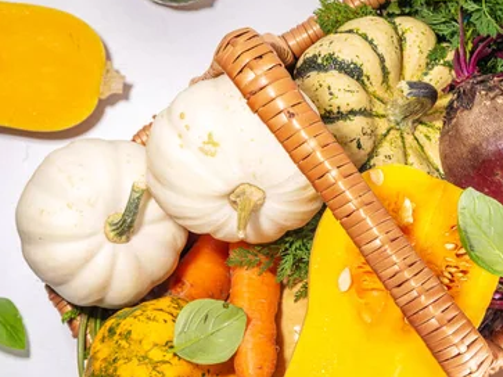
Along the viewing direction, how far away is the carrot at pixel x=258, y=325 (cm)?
69.7 centimetres
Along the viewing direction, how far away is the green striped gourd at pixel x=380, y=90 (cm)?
69.0 centimetres
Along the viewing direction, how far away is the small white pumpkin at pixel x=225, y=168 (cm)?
63.9 centimetres
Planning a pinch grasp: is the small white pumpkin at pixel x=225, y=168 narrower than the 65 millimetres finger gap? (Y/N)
N
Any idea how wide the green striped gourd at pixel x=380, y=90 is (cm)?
10.8 centimetres
